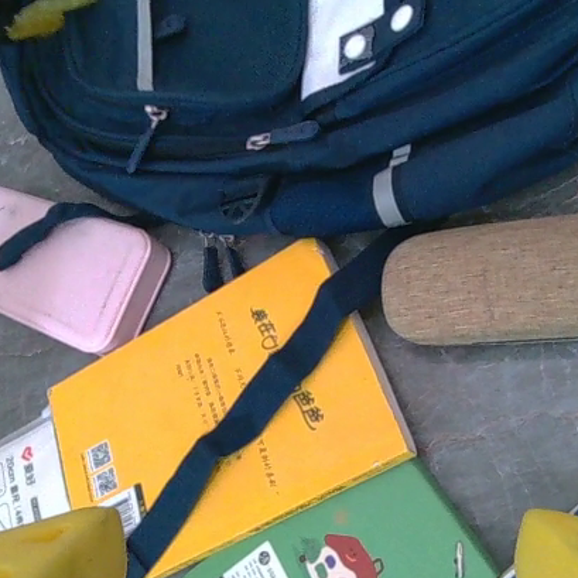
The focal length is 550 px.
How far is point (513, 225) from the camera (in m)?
0.28
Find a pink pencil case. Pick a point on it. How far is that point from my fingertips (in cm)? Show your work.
Where the fingertips would meet: at (321, 533), depth: about 9.3 cm
Pink pencil case: at (85, 287), depth: about 37.0 cm
Forward = object depth - fingertip depth = 37.0 - 9.3 = 27.7 cm
Right of the fingertips: about -15.8 cm
Down from the fingertips: about -6.1 cm
Total distance = sqrt(forward^2 + right^2 + down^2) = sqrt(27.7^2 + (-15.8)^2 + (-6.1)^2) = 32.5 cm
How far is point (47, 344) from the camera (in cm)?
40.9
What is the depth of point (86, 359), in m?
0.39
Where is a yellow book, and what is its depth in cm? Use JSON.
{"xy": [130, 414], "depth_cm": 34.0}
